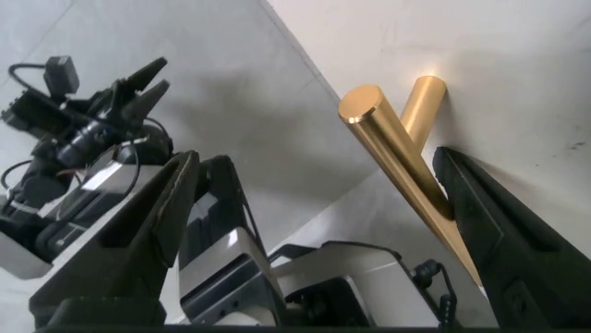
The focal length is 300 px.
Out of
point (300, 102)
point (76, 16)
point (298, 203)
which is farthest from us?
point (298, 203)

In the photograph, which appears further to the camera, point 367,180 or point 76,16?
point 367,180

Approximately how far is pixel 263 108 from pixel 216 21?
209mm

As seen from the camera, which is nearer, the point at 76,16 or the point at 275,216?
the point at 76,16

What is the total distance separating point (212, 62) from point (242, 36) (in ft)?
0.260

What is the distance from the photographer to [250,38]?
585 mm

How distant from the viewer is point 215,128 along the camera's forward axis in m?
0.706

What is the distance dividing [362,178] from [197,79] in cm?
55.2

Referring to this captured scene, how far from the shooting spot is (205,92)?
641 mm

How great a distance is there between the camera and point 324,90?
0.699 metres

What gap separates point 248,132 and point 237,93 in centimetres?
10.6

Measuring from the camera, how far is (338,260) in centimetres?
56.9

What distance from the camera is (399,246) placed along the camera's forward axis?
762 mm

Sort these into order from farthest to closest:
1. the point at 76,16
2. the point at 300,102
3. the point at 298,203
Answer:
the point at 298,203
the point at 300,102
the point at 76,16

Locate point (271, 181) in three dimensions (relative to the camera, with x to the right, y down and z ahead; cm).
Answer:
(-6.3, 4.8, 85.5)

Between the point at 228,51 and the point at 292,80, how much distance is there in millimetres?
147

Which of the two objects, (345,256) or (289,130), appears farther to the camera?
(289,130)

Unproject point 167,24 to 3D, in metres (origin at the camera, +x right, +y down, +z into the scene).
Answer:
(-0.227, -0.252, 0.541)

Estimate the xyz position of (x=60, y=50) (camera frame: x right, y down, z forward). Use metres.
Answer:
(-0.417, -0.204, 0.537)

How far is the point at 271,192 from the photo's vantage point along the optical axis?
2.903 ft

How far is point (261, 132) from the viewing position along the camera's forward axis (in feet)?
2.425

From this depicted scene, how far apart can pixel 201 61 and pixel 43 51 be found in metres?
0.270

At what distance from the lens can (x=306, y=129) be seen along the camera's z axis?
75.9cm
